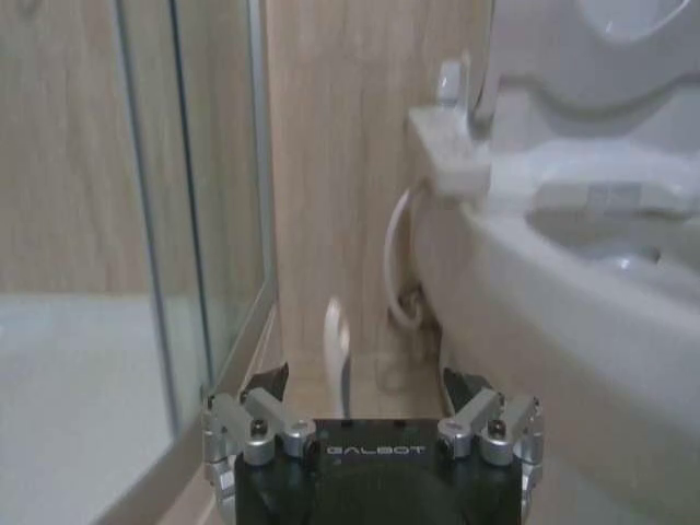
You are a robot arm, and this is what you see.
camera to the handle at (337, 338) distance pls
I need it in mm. About 316 mm.
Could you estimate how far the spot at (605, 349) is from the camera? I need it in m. About 0.328 m.
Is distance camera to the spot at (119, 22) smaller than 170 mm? No.
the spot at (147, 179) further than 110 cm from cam No.
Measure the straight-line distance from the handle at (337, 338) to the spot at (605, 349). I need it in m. About 0.250 m.
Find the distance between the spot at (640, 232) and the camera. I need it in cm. About 55.0 cm.
